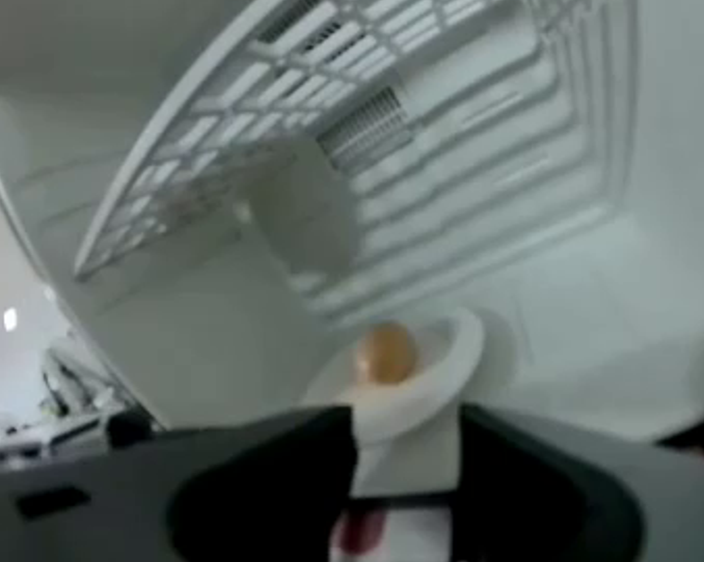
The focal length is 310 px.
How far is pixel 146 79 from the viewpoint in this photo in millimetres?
278

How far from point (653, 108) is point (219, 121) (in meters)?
0.214

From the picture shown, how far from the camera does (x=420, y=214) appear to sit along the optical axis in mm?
287

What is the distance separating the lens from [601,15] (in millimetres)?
93

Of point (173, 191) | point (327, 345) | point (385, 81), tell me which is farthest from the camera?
point (327, 345)

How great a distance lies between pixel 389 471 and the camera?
17.7 centimetres

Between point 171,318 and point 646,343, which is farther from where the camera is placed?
point 171,318

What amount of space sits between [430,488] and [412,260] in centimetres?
21.1

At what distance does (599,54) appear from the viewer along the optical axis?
0.383 ft

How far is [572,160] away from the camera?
0.213 meters

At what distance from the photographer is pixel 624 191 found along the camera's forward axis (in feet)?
0.574

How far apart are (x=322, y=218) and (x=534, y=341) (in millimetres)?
231

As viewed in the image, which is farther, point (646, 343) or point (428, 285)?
point (428, 285)

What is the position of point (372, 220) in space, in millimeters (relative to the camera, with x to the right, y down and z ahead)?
(20, -60, 306)

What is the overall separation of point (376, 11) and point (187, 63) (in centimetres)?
28.0

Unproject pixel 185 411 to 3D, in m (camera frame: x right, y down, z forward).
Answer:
(-0.131, 0.102, 0.228)

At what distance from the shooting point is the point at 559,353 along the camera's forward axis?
0.154 meters

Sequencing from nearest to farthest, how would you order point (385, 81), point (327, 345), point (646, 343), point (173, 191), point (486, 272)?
1. point (646, 343)
2. point (173, 191)
3. point (385, 81)
4. point (486, 272)
5. point (327, 345)

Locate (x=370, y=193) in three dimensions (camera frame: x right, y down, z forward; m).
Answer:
(0.017, -0.084, 0.294)

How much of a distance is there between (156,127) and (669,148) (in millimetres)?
233

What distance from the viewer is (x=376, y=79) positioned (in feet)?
0.776

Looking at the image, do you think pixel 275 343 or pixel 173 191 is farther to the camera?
pixel 275 343
